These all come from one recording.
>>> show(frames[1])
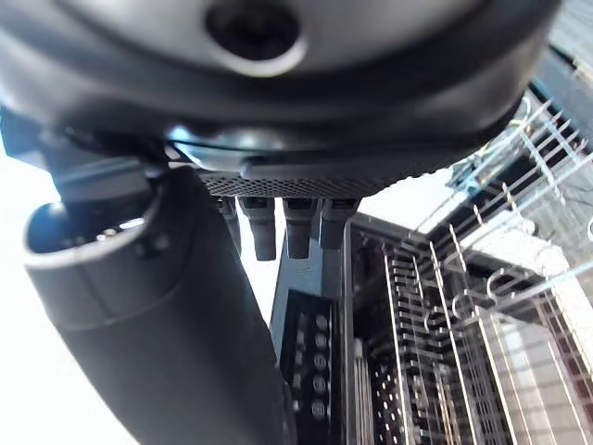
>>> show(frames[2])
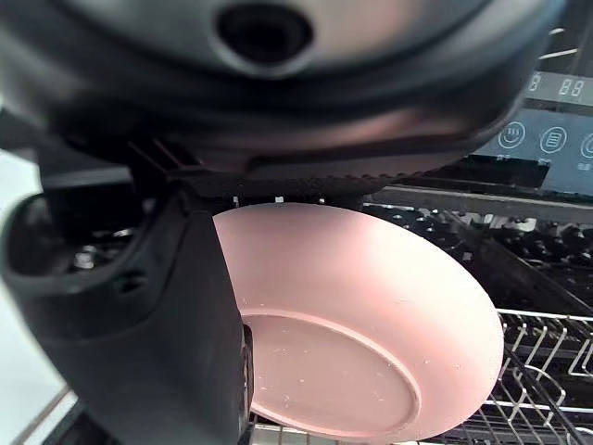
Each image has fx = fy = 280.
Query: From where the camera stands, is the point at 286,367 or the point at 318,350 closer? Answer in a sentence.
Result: The point at 318,350 is nearer.
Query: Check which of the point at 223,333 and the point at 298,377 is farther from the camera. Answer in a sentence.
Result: My answer is the point at 298,377.
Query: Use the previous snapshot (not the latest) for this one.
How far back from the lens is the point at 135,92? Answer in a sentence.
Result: The depth is 47 mm.
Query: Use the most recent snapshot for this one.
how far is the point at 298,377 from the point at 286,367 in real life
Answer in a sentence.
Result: My estimate is 15 mm.
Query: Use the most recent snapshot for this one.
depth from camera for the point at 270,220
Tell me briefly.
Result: Maybe 123 mm.
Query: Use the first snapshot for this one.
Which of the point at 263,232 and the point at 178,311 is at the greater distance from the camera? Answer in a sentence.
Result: The point at 263,232 is further away.
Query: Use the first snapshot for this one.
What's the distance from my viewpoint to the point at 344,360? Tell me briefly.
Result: Depth: 345 mm.
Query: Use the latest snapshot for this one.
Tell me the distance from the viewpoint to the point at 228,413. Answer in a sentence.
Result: It's roughly 88 mm from the lens.
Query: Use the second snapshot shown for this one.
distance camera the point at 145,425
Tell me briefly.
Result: About 68 mm.
